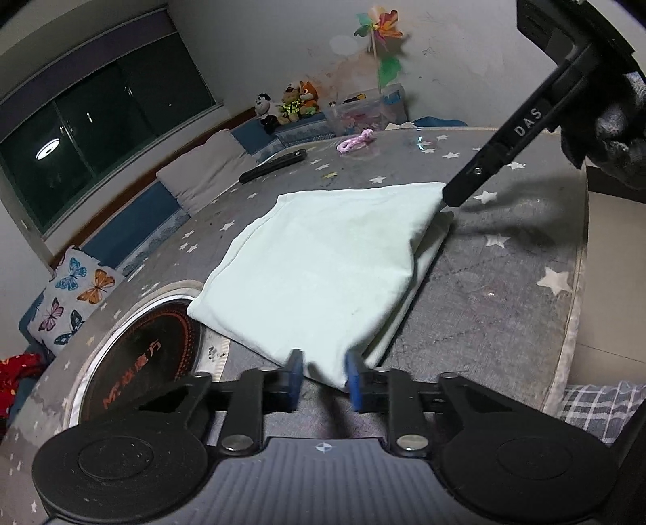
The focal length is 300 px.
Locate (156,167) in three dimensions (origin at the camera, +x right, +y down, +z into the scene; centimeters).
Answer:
(-133.3, -90.6, 193.8)

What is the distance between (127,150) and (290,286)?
2.781 m

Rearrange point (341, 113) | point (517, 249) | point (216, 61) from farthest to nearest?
point (216, 61)
point (341, 113)
point (517, 249)

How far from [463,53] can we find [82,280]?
229.8 cm

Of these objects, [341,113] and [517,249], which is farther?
[341,113]

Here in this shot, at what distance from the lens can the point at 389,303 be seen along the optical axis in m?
0.187

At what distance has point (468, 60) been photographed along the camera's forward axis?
104.1cm

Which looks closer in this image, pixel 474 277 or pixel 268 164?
pixel 474 277

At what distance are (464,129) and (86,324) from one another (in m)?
0.806

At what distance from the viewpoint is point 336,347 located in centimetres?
17.6

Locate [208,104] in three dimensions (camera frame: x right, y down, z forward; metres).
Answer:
(-1.186, -1.782, 2.435)

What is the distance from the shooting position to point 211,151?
68.04 inches

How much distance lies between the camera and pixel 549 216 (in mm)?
209

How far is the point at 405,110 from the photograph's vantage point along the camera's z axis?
1.504 m

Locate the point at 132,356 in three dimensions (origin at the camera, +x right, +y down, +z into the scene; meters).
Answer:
(-0.244, 0.091, 0.311)

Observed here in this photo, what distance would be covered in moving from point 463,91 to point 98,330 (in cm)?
172.5

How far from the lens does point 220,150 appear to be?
1761 millimetres

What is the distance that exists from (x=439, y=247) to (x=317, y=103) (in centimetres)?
203.5

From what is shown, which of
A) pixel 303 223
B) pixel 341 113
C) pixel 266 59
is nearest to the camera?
pixel 303 223

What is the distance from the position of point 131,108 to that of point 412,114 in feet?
7.853

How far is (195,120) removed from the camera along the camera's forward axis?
7.532 feet

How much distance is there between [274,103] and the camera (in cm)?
199.9

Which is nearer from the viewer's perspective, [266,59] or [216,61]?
[266,59]
